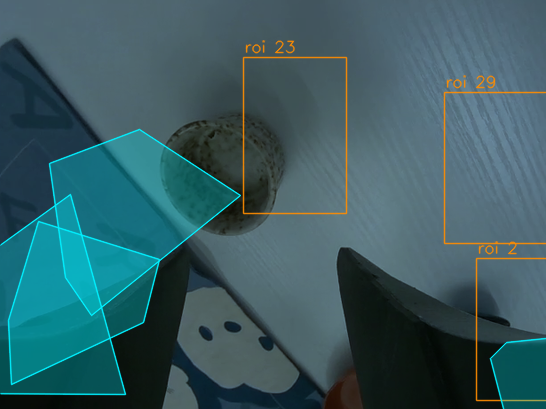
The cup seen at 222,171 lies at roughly 235 millimetres from the camera.
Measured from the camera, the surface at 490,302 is 233 millimetres away.
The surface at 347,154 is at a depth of 212 millimetres.
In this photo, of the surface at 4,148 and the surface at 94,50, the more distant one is the surface at 4,148.
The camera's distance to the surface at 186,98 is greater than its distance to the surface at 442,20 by 52 millimetres.
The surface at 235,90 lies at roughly 212 millimetres from the camera.
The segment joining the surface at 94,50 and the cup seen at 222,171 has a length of 114 millimetres.
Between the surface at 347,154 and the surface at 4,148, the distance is 274 millimetres.
